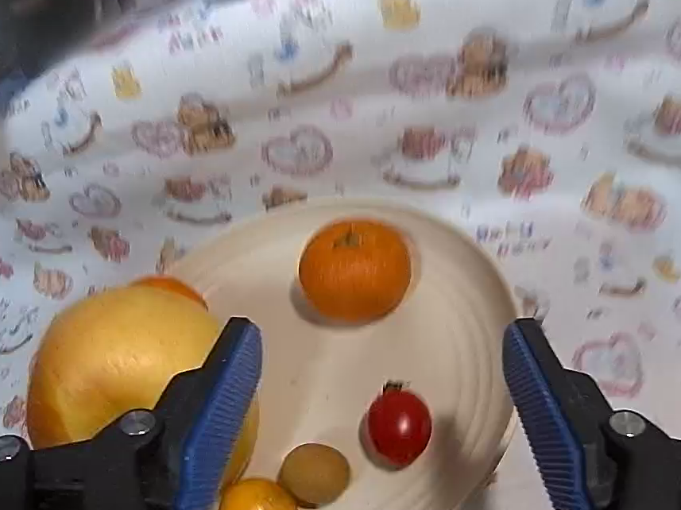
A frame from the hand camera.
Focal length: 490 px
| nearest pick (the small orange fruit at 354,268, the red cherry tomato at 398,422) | The red cherry tomato. |
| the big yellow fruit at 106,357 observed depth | 12.4 cm. |
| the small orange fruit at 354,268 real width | 4.9 cm. |
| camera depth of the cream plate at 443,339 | 19.9 cm. |
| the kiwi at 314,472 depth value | 14.7 cm. |
